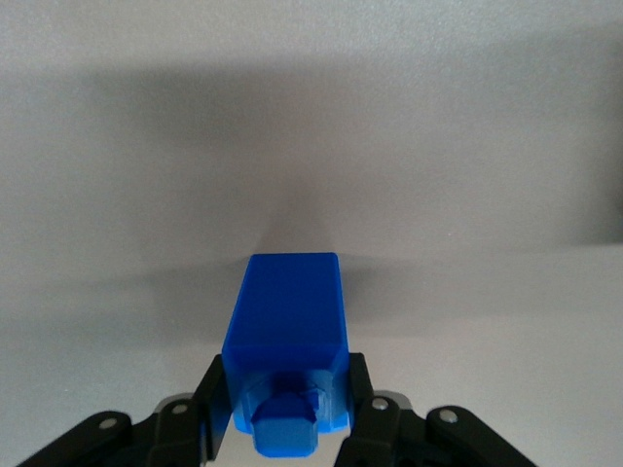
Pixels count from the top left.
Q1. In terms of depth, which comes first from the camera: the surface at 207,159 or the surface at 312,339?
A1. The surface at 312,339.

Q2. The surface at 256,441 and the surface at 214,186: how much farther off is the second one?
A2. 5.3 cm.

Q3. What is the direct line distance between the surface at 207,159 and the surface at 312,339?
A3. 9.5 cm.

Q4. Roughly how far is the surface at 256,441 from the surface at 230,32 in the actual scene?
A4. 15.3 cm.

